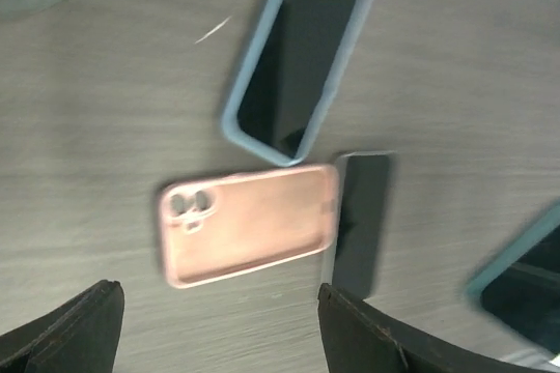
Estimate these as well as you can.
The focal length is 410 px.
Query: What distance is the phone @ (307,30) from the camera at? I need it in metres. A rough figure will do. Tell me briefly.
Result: It's 0.29 m away.
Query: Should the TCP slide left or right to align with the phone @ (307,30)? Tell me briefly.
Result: Right!
